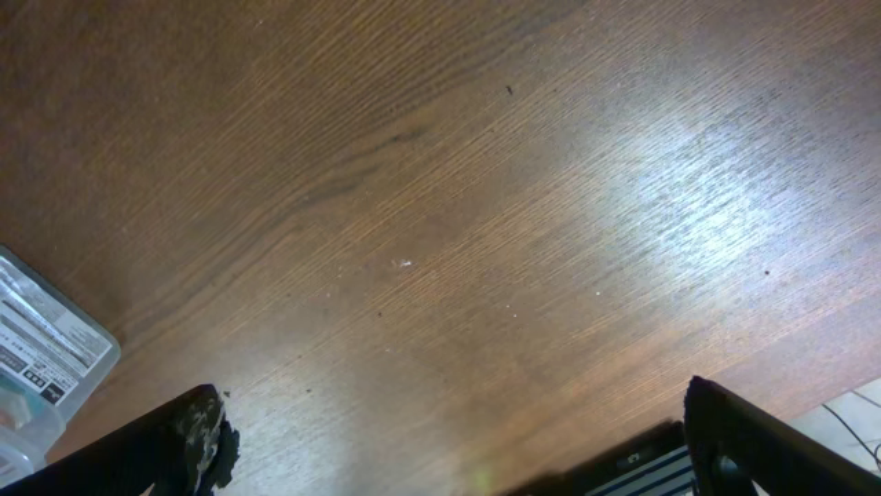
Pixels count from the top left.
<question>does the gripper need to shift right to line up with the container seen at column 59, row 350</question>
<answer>no</answer>
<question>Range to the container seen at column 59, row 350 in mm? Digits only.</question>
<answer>266</answer>
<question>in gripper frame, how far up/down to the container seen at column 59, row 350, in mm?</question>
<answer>96 down</answer>
